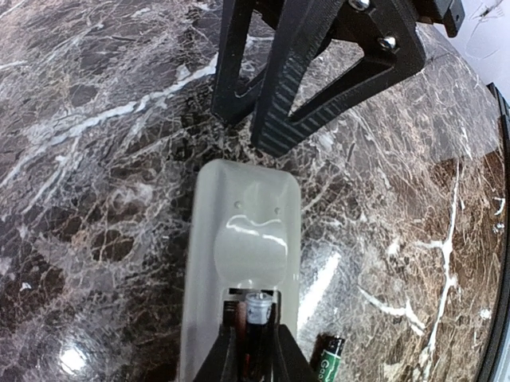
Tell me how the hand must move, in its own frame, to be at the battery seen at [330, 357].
Move the gripper 38 millimetres to the right, 33 millimetres down and 8 millimetres forward.
